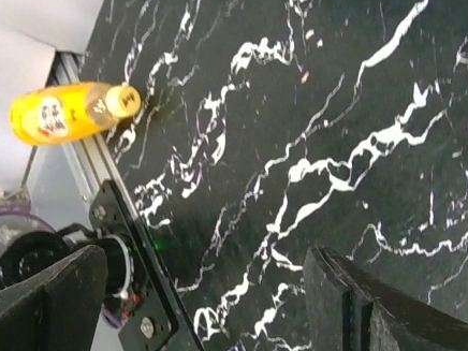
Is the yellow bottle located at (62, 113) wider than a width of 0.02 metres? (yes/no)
Yes.
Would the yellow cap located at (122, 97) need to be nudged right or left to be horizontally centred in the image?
Right.
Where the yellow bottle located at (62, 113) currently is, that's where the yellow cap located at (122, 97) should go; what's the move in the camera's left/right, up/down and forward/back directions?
0.068 metres left, 0.012 metres down, 0.021 metres forward.
